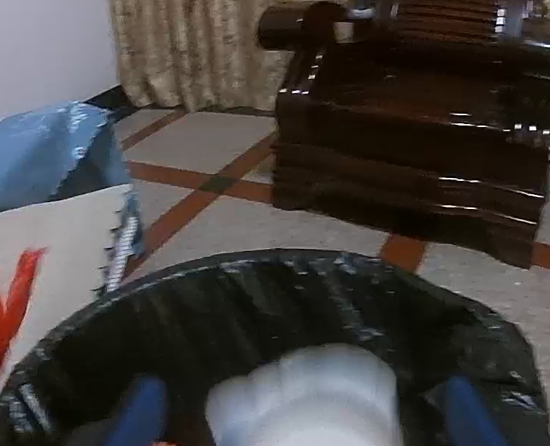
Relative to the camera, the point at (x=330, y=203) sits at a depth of 1431 millimetres.
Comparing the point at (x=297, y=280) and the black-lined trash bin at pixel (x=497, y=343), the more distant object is the point at (x=297, y=280).
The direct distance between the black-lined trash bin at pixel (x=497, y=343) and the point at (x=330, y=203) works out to 1207 millimetres.
